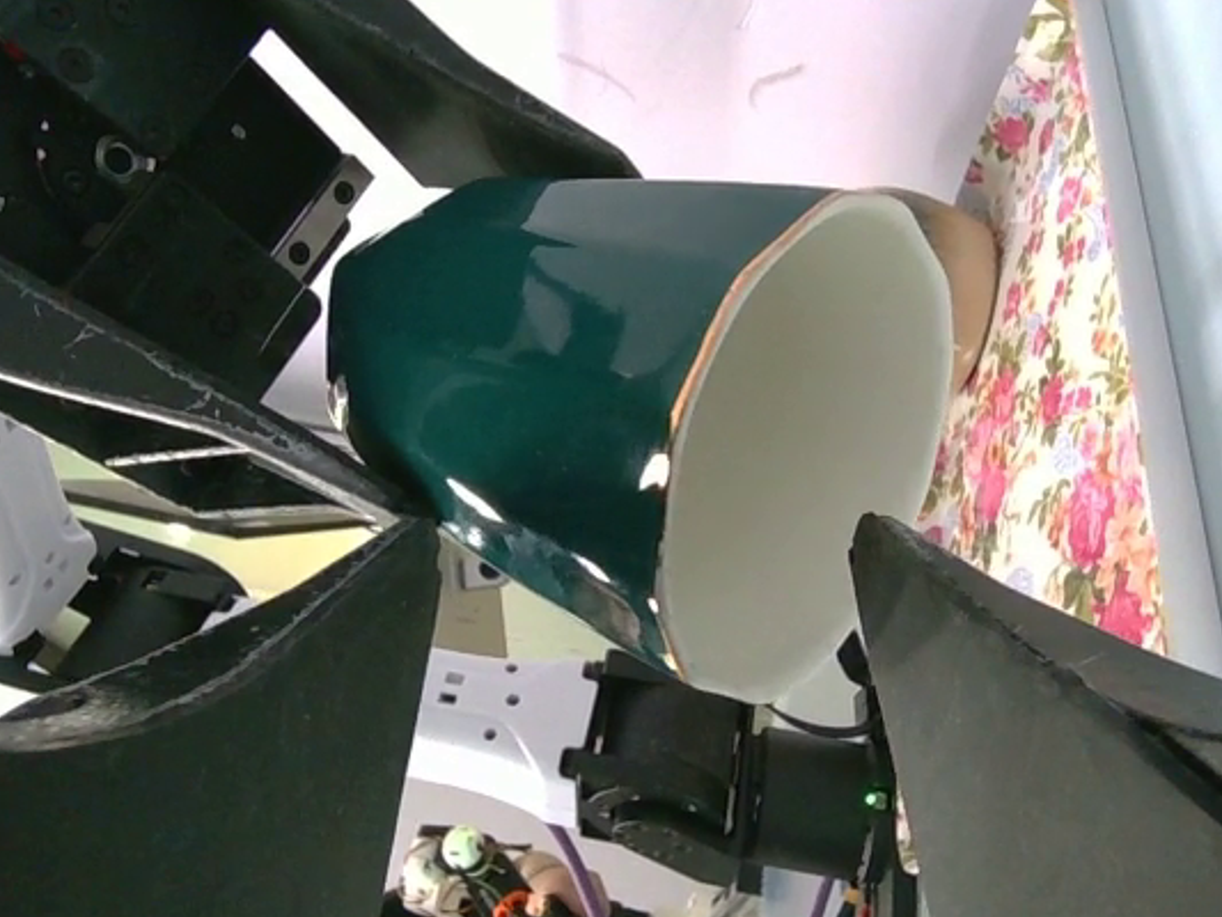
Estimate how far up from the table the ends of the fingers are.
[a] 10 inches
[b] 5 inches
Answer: [b] 5 inches
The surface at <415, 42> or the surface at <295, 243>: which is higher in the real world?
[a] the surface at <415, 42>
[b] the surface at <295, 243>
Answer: [b] the surface at <295, 243>
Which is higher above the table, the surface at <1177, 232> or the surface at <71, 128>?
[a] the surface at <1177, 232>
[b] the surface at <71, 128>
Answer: [b] the surface at <71, 128>
